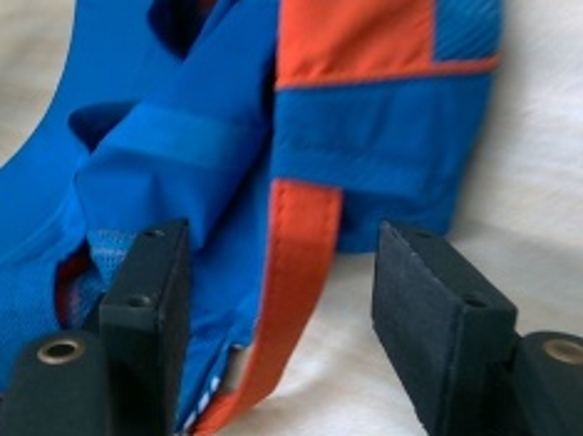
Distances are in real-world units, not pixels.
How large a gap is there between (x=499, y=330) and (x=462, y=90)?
2.89 inches

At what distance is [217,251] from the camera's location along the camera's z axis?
0.547 ft

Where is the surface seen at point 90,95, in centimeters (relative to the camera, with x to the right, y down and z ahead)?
(-9.3, -5.7, 24.2)

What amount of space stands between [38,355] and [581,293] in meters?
0.10

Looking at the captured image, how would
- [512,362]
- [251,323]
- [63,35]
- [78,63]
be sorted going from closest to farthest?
[512,362] → [251,323] → [78,63] → [63,35]

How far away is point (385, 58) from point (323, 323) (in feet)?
0.22

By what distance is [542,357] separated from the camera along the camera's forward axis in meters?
0.07

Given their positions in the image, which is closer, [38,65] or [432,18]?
[432,18]

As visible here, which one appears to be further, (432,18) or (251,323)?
(251,323)

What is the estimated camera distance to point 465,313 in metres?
0.07

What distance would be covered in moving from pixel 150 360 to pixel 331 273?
0.263 ft

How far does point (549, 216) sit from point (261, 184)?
3.03 inches

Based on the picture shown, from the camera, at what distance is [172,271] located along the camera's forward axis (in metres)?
0.08

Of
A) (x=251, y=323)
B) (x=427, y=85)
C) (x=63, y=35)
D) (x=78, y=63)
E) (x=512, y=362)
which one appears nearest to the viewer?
(x=512, y=362)

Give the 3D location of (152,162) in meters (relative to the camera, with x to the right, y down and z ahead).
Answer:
(-0.041, -0.016, 0.156)

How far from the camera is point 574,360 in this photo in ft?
0.23

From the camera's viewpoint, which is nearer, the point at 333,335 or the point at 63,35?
the point at 333,335

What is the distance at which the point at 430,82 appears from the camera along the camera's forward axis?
0.420 feet

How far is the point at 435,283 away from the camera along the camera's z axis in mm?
78

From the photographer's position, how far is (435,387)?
0.252 ft

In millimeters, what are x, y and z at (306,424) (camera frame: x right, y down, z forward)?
(4, 52, 136)

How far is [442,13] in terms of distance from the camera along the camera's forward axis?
13.1 cm

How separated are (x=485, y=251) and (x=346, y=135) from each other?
41 millimetres
